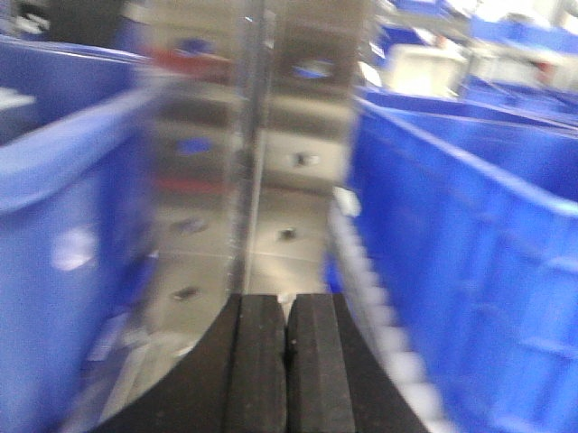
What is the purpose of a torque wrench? A torque wrench is used to tighten a fastener to a specified torque.
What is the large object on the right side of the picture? A blue bin
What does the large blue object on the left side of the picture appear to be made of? Plastic
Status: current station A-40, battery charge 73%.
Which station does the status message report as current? The status message reports the current station as A-40.
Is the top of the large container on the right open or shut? Open
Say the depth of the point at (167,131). About 22.4cm
